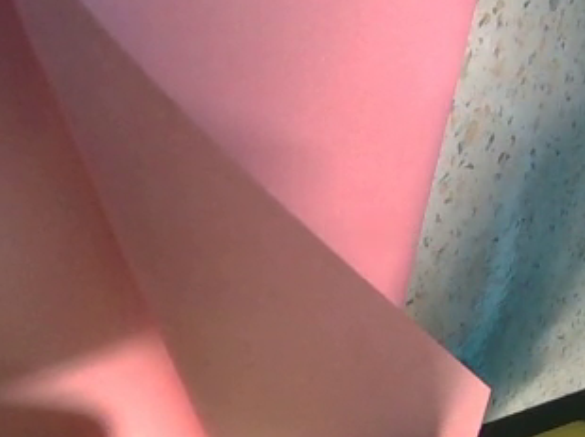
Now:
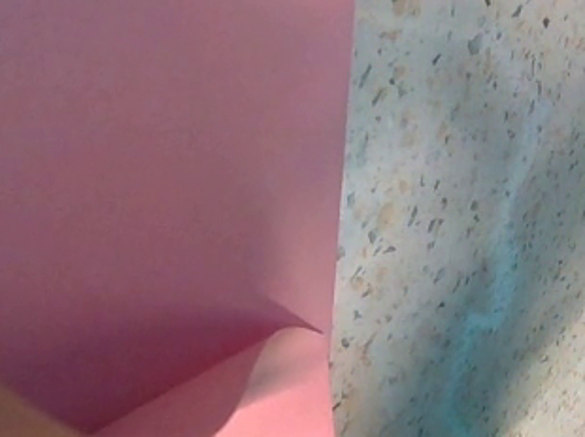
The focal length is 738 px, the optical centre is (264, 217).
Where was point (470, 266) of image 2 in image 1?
[522, 211]
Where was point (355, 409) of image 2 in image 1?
[421, 313]
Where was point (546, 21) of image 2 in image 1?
out of view
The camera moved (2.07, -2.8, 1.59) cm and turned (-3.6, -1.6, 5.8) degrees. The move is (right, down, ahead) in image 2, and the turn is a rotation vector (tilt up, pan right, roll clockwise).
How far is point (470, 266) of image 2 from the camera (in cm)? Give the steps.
In image 1: (522, 211)
Lens distortion: small
Corrected for the turn = (522, 211) rotated by (3.6, 1.6, -5.8) degrees = (542, 137)
Disparity in y = 137 - 266 = -129 px
Pixels from centre = 137 - 217 = -80 px
Depth = (focal length * move down - pixels from centre * move ahead) / disparity = (738 * (-2.8) - (-80) * 1.59) / (-129) = (-2066.4 - (-127.2)) / (-129) = -1939.2 / (-129) = 15.0 cm
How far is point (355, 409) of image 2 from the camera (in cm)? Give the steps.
In image 1: (421, 313)
Lens distortion: small
Corrected for the turn = (421, 313) rotated by (3.6, 1.6, -5.8) degrees = (448, 249)
Disparity in y = 249 - 409 = -160 px
Pixels from centre = 249 - 217 = 32 px
Depth = (focal length * move down - pixels from centre * move ahead) / disparity = (738 * (-2.8) - 32 * 1.59) / (-160) = (-2066.4 - 50.88) / (-160) = -2117.28 / (-160) = 13.2 cm
